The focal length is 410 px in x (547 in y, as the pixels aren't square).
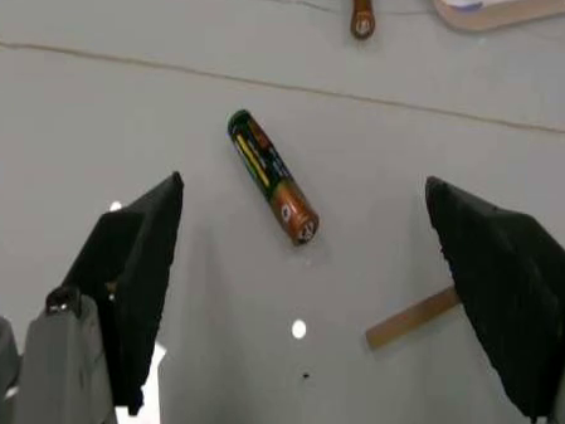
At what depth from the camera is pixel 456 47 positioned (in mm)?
164

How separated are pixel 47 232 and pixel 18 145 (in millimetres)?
40

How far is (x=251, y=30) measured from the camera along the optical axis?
0.177 metres

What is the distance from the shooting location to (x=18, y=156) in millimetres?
155

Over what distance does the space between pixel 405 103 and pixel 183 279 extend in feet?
0.305

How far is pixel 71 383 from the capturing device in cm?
6.7

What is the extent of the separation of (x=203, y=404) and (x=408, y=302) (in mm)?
62

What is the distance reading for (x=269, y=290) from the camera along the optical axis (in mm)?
124

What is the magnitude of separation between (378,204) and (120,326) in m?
0.084

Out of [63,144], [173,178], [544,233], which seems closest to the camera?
[544,233]

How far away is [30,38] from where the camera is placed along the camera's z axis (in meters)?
0.188

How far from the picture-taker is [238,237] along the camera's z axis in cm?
13.2

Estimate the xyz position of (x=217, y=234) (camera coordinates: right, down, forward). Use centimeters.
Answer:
(-2.2, 0.5, 13.3)

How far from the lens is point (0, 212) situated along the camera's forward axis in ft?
0.470

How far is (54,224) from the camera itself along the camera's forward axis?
0.457ft

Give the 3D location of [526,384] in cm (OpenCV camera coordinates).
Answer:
(5.2, 2.8, 9.0)

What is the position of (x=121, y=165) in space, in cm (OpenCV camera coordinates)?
(-6.0, -1.3, 14.9)

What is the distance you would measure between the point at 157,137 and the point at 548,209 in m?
0.134

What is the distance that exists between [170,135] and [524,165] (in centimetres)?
12.4

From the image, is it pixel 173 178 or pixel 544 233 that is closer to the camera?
pixel 544 233

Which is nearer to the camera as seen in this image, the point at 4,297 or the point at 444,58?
the point at 4,297

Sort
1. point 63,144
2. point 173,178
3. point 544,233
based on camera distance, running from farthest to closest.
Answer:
point 63,144
point 173,178
point 544,233

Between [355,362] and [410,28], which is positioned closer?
[355,362]
